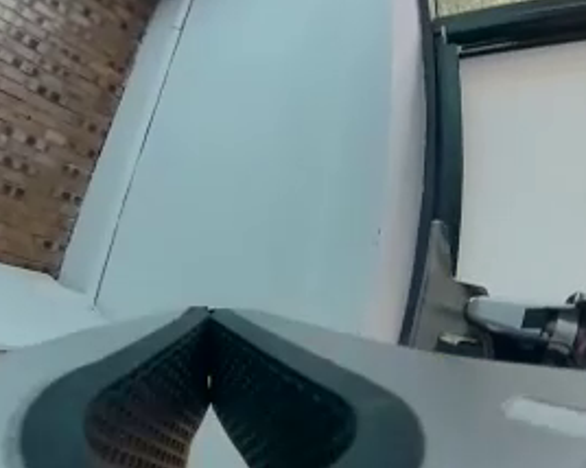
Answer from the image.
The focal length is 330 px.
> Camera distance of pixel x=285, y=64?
Depth: 0.865 m.
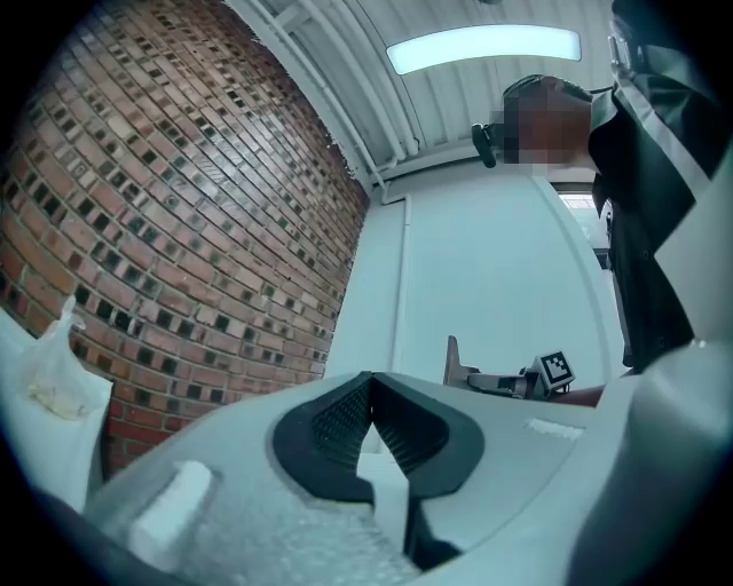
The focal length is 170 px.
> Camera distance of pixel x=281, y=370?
Depth: 0.638 m.
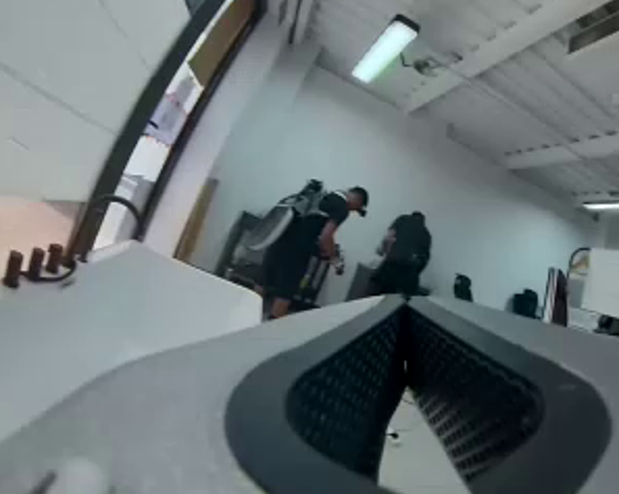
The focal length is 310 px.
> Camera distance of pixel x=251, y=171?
Depth: 3.050 m.
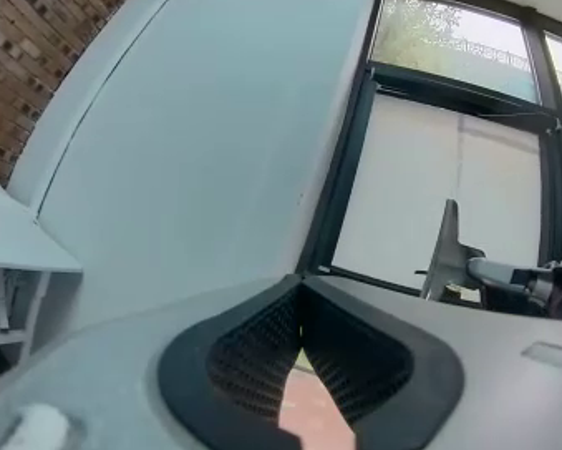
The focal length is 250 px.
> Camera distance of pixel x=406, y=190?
Depth: 0.843 m.
